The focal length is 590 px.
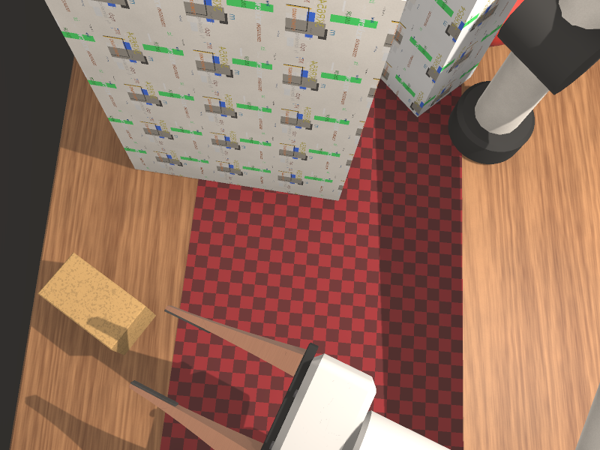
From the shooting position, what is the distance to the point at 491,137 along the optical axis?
0.516 metres

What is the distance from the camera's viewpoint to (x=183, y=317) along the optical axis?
376mm

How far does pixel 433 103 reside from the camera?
0.558 metres

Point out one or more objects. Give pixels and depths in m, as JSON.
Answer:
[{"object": "box", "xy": [97, 304], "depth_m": 0.444}]

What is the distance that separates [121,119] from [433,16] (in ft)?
0.803

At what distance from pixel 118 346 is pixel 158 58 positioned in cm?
22.1

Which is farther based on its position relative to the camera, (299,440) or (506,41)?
(506,41)

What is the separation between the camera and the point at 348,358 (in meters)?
0.487

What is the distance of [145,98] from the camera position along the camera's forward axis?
1.307ft

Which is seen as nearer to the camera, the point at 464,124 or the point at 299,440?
the point at 299,440

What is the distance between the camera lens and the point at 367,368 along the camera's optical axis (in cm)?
48.5

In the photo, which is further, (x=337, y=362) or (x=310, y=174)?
(x=310, y=174)

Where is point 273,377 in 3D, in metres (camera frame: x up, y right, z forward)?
(-0.123, -0.022, 0.479)

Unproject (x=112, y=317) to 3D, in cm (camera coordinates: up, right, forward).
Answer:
(-6.9, -13.9, 44.2)

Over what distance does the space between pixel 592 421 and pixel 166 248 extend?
34.1cm

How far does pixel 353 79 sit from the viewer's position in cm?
33.9

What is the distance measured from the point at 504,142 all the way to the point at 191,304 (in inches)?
11.90

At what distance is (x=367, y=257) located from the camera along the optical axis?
514 mm
